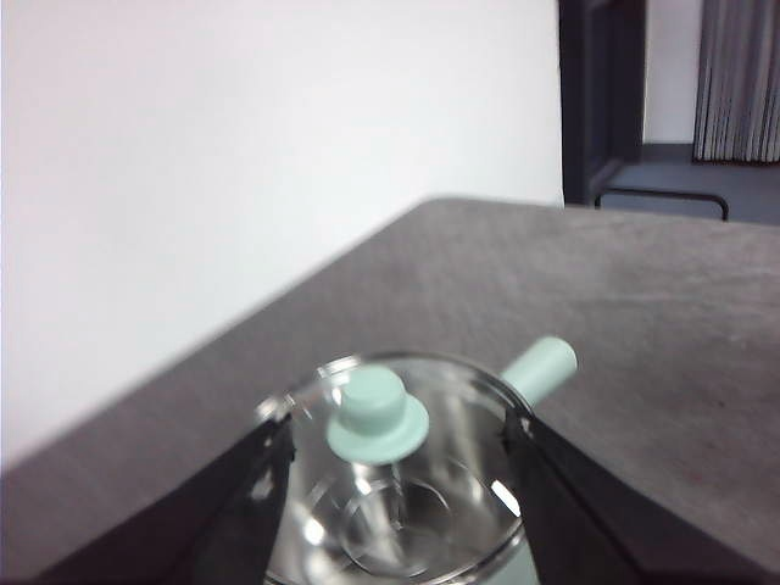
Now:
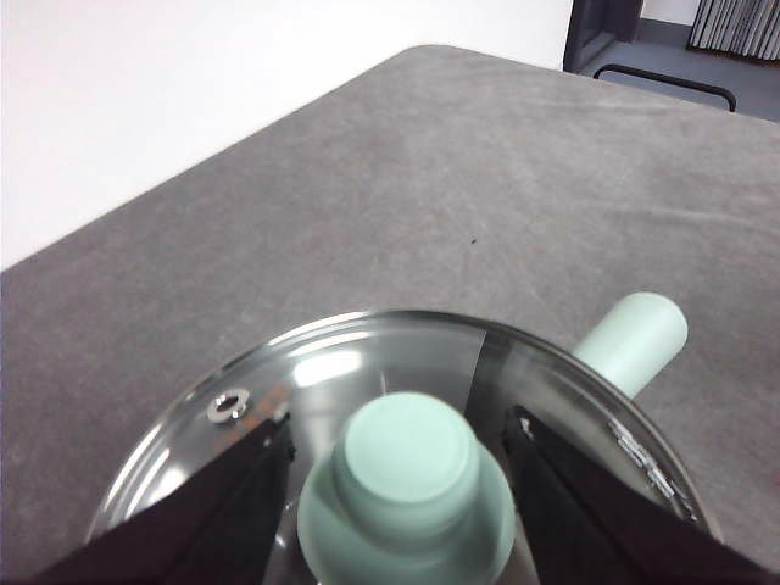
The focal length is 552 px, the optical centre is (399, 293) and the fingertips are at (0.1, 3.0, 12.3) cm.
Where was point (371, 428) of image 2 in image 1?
[355, 379]
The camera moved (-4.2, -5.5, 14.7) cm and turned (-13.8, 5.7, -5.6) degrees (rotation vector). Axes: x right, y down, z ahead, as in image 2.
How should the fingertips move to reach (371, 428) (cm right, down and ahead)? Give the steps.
In image 1: (355, 379)
Lens distortion: small
Without the rotation = (355, 379) rotated by (13.8, -5.7, 5.6) degrees = (298, 238)
Shift in y = 238 − 428 = -190 px
Pixels from centre = 238 − 293 = -55 px
Depth = (focal length × move down − pixels from centre × move ahead) / shift = (552 × (-5.5) − (-55) × 14.7) / (-190) = (-3036 − (-808.5)) / (-190) = -2227.5 / (-190) = 11.7 cm
Right of the camera = (x − centre x) × depth / focal length = (371 − 399) × 11.7 / 552 = -0.6 cm
Down from the camera = (y − centre y) × depth / focal length = (428 − 293) × 11.7 / 552 = 2.9 cm
From the fingertips = (right, down, depth) − fingertips = (-0.6, 2.9, 11.7) − (0.1, 3.0, 12.3) = (-0.7, -0.1, -0.6) cm
Would the fingertips close on that exact spot? yes
